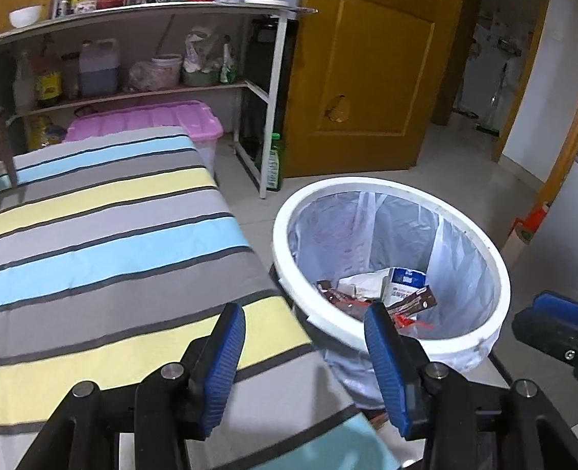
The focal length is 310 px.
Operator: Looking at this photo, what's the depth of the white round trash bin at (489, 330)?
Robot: 20.8 cm
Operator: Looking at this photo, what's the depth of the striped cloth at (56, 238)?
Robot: 23.7 cm
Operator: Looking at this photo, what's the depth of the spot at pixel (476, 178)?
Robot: 177.3 cm
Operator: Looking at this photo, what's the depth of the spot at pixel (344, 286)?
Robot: 39.5 cm
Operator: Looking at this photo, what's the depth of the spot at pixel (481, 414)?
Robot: 6.0 cm
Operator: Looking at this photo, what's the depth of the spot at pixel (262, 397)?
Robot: 16.7 cm
